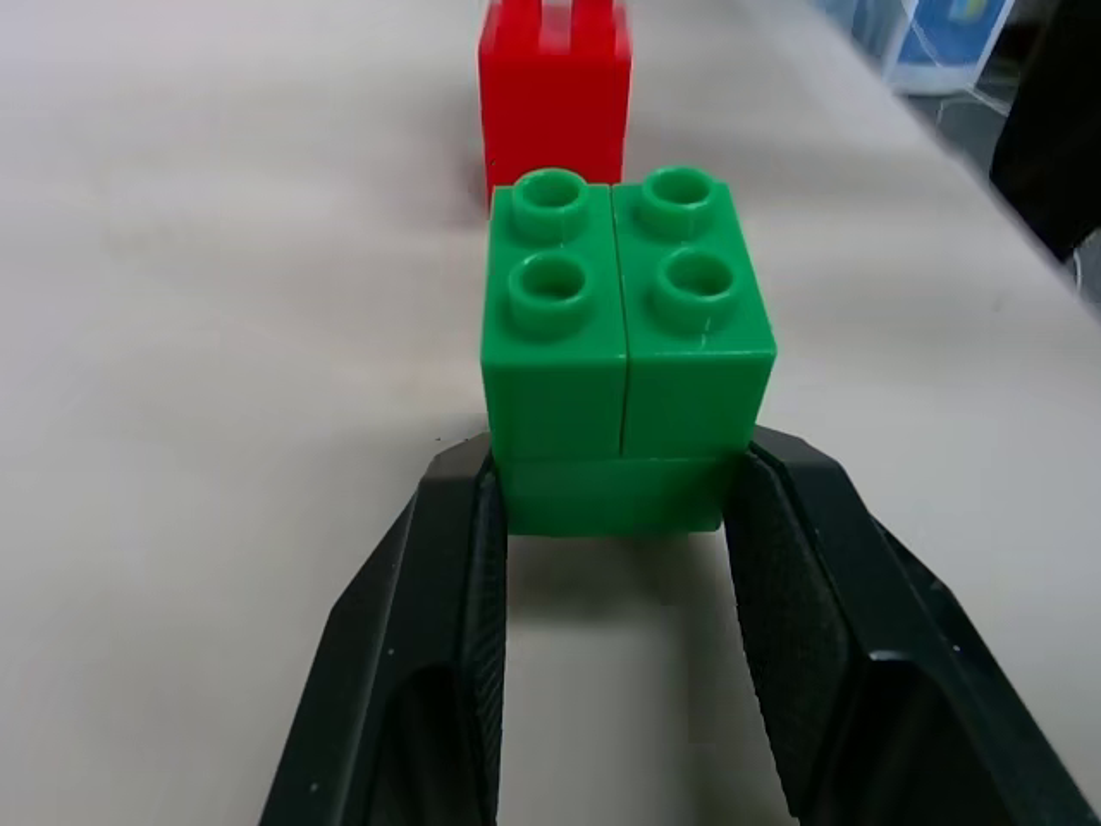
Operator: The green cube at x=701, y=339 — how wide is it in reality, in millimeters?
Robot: 16 millimeters
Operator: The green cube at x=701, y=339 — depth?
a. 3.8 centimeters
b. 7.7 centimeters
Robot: b.
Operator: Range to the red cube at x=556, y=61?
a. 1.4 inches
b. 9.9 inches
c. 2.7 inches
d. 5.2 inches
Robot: d.
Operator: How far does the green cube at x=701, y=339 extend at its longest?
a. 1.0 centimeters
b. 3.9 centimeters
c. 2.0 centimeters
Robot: b.
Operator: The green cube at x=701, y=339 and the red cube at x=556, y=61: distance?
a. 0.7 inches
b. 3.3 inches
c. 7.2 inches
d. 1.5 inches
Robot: b.
